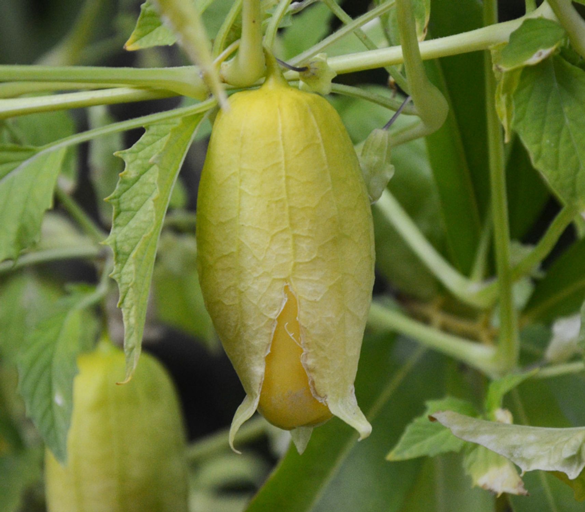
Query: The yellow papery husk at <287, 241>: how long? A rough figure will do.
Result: 53 millimeters.
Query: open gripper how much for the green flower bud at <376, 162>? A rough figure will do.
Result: 5 millimeters.
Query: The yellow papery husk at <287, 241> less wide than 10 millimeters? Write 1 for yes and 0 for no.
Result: 0
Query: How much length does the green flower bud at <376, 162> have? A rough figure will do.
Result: 12 millimeters.
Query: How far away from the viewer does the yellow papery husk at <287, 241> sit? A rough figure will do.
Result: 142 millimeters.
